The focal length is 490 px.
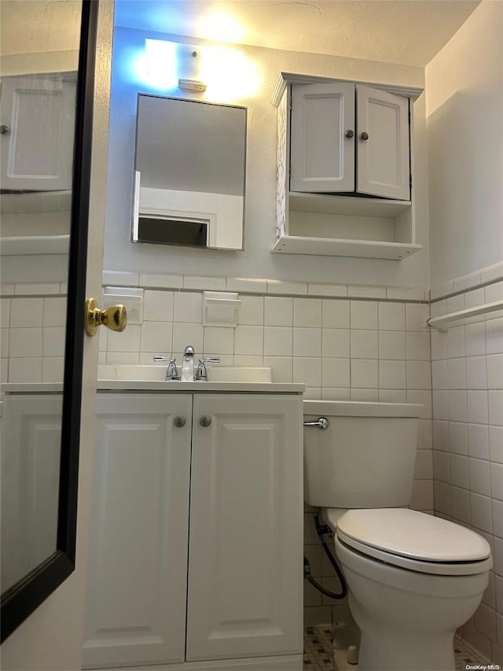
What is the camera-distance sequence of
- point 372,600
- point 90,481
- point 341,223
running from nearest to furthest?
point 90,481 < point 372,600 < point 341,223

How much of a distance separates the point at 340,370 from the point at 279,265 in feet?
1.61

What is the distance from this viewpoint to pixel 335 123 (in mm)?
1875

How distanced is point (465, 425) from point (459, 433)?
0.05m

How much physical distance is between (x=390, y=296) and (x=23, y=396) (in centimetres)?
174

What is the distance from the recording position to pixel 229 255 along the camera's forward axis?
76.2 inches

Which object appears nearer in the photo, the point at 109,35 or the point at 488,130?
the point at 109,35

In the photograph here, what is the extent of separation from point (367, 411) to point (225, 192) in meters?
1.01

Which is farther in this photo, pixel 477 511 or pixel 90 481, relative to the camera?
pixel 477 511

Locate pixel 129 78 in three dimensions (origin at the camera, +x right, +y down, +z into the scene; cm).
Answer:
(-49, -102, 194)

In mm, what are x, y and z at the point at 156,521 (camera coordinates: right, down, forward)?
(-262, 512, 1340)

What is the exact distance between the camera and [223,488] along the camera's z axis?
1.39m

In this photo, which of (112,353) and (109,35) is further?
(112,353)

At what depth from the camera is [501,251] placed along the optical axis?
64.2 inches

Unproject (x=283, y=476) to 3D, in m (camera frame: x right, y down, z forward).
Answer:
(0.09, 0.41, 1.42)

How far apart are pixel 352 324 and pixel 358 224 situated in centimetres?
43

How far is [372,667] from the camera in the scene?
50.8 inches

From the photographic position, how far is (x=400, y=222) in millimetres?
2029

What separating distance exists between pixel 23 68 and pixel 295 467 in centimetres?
119

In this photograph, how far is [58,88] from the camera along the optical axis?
598 millimetres

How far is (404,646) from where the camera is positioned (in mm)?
1233

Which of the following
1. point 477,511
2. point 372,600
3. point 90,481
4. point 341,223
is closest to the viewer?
point 90,481

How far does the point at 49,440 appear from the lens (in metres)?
0.58
